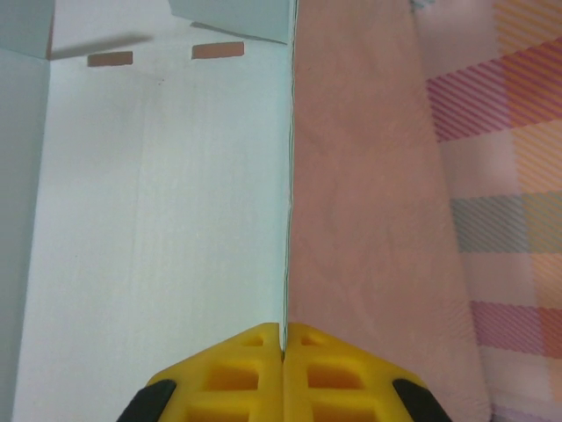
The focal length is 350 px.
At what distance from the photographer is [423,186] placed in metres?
0.420

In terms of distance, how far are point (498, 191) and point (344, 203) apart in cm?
29.6

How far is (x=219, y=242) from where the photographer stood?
18.7cm

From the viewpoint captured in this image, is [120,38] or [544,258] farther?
[544,258]

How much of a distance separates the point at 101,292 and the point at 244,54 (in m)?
0.158

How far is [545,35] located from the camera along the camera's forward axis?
1.236 ft

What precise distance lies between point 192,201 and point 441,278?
1.233 ft

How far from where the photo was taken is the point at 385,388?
60mm

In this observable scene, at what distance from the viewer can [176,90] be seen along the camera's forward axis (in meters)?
0.196

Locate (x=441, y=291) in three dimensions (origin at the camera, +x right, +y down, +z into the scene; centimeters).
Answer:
(21.2, 10.2, 44.2)

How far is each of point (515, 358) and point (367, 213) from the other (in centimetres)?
43.4

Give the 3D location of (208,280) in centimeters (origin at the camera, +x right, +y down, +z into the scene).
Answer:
(-3.6, 3.6, 18.3)

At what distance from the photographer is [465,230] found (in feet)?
1.681

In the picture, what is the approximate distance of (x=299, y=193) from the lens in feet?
0.838

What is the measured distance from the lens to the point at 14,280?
0.511 ft

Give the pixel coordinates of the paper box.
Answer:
(159, 221)

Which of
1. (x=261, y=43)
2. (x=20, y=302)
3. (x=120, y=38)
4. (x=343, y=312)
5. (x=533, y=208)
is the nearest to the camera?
(x=20, y=302)

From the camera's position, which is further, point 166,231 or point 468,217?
point 468,217
